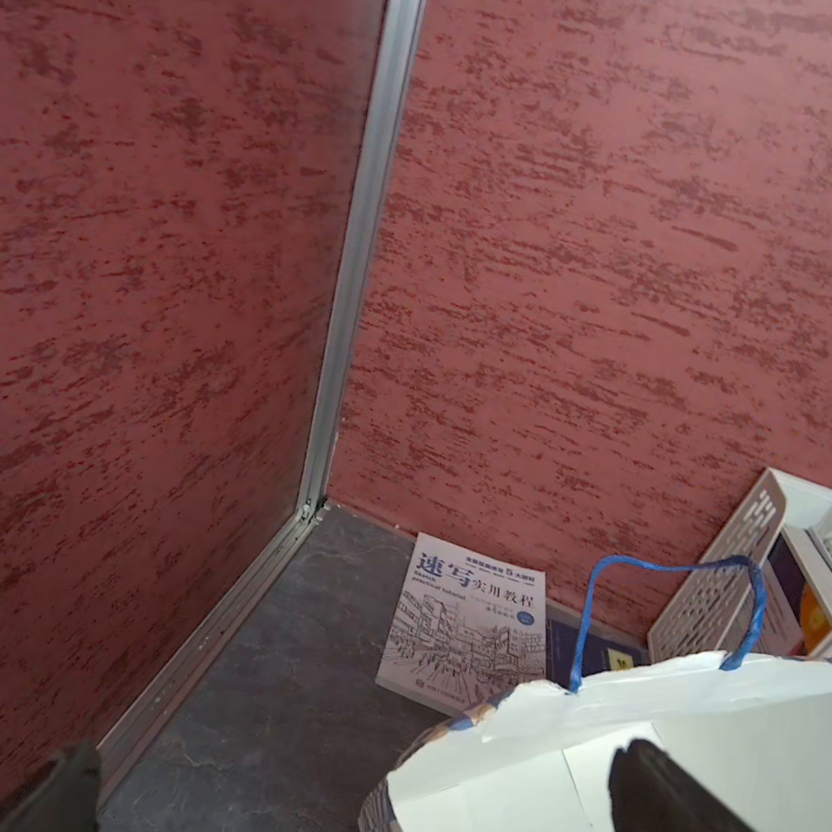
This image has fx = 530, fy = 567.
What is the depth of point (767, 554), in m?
0.551
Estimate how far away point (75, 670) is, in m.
0.441
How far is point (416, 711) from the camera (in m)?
0.577
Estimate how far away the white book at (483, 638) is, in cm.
64.5
